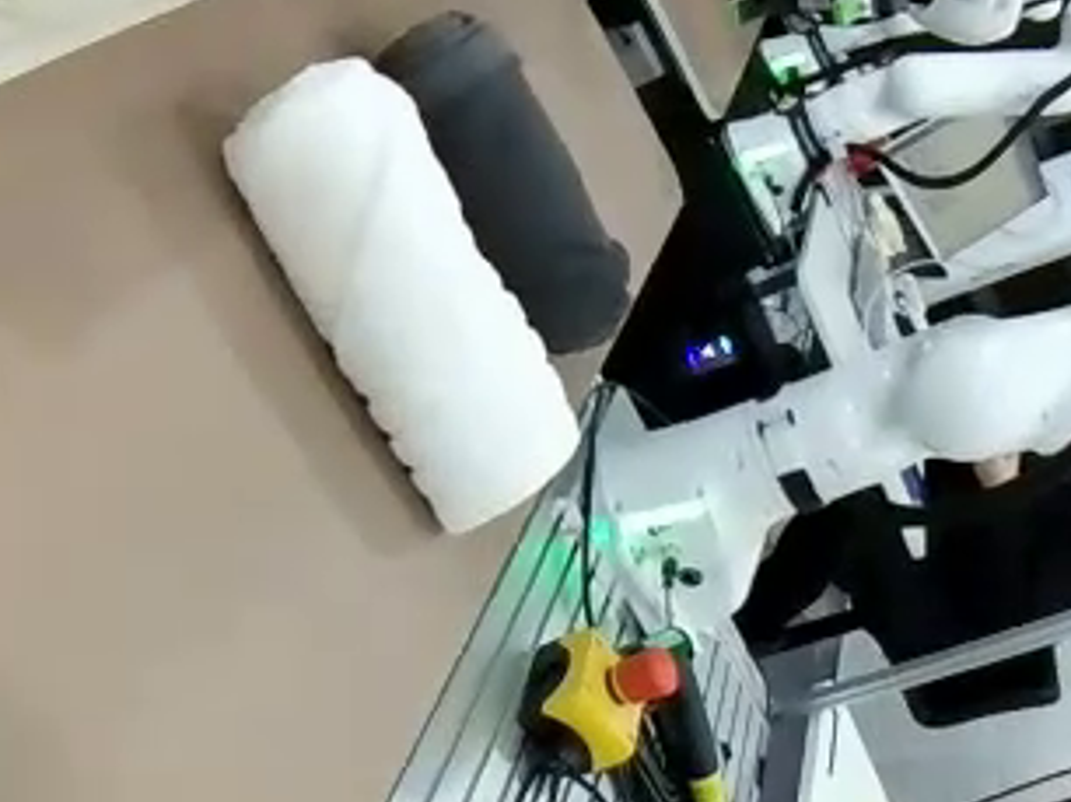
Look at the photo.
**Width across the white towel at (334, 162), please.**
A gripper closing on the white towel at (334, 162) needs an opening of about 7.6 cm.

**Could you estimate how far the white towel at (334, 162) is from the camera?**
Measured from the camera, the white towel at (334, 162) is 51.3 cm away.

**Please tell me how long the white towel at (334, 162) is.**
The overall length of the white towel at (334, 162) works out to 20.7 cm.

